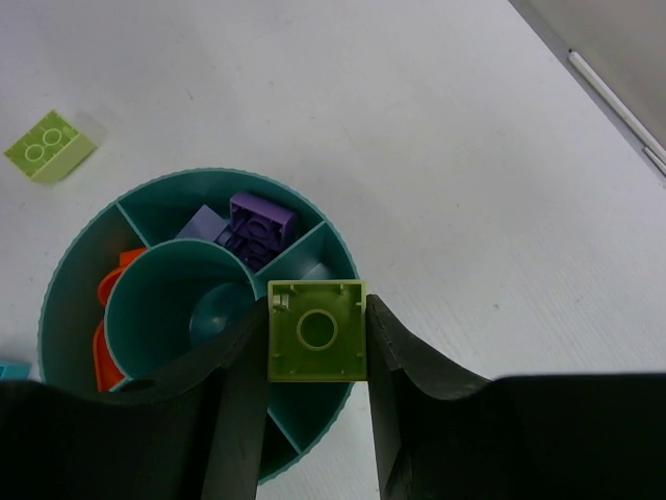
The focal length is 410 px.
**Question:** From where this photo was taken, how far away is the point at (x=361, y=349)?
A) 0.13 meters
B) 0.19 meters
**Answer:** A)

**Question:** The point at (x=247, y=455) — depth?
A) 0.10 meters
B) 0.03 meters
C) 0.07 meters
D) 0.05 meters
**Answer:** A)

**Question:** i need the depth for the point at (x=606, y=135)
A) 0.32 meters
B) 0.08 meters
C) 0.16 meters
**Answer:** A)

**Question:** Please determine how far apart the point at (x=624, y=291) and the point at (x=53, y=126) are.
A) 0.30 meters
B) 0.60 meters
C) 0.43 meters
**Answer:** C)

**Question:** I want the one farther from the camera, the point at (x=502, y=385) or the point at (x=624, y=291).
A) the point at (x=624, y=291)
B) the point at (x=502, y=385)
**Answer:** A)

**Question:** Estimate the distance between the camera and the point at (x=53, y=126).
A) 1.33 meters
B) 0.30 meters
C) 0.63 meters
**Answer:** B)

